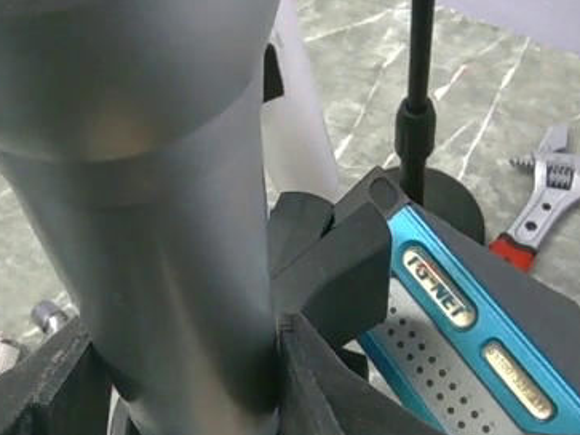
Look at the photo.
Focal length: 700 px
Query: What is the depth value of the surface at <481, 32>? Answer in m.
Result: Somewhere near 0.644 metres.
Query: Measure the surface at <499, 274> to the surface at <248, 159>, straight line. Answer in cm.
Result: My estimate is 15.9 centimetres.
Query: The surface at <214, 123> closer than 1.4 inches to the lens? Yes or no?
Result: No.
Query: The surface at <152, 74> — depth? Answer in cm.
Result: Roughly 6.9 centimetres.
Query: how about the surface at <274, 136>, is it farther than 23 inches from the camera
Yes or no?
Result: No.
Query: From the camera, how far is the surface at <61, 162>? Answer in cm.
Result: 7.6 centimetres or so.
